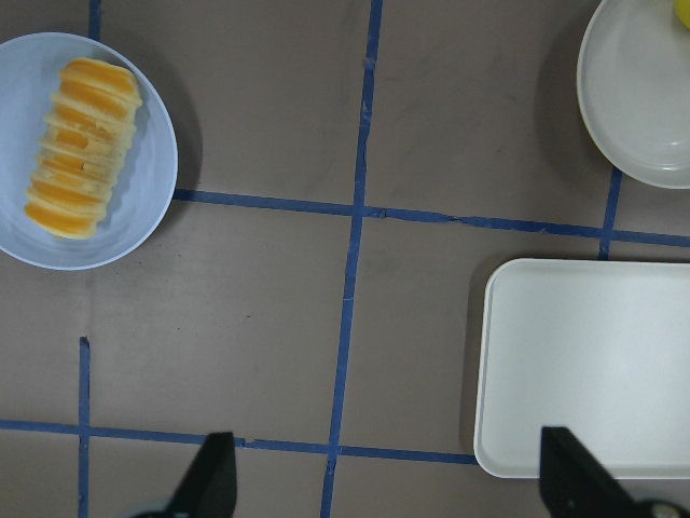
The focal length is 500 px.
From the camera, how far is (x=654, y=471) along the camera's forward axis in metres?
0.51

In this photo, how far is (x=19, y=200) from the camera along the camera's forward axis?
45.2 cm

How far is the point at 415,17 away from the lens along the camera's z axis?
441 mm

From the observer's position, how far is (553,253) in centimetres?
47.7

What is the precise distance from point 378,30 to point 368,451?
0.40 meters

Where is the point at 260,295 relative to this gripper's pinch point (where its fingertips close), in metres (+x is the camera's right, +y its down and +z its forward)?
(-0.094, -0.023, 0.316)

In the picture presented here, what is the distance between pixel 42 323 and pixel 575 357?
1.688ft

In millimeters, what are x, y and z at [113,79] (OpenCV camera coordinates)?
(-190, -147, 408)

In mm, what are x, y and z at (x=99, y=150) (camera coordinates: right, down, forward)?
(-204, -89, 412)

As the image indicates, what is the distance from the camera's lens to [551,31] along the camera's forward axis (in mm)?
445

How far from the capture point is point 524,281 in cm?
47.7

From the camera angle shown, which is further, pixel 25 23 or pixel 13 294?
pixel 13 294

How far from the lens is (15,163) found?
0.45 metres

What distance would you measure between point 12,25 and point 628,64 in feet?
1.79

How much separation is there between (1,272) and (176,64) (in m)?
0.25

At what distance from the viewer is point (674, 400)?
0.50m

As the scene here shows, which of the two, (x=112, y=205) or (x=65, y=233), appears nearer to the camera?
(x=65, y=233)

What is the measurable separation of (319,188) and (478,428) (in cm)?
28.2

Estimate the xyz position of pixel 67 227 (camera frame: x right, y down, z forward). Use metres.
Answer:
(-0.235, -0.027, 0.420)

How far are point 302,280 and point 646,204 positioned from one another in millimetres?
332

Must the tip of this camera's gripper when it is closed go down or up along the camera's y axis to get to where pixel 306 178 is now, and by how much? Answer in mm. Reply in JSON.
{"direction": "up", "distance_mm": 131}

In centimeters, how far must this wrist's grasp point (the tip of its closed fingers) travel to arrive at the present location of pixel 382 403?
34.7

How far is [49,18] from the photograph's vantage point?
434 millimetres

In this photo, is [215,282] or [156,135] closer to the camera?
[156,135]

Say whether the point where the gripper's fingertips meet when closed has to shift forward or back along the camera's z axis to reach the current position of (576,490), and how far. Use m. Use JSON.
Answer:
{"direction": "back", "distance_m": 0.038}
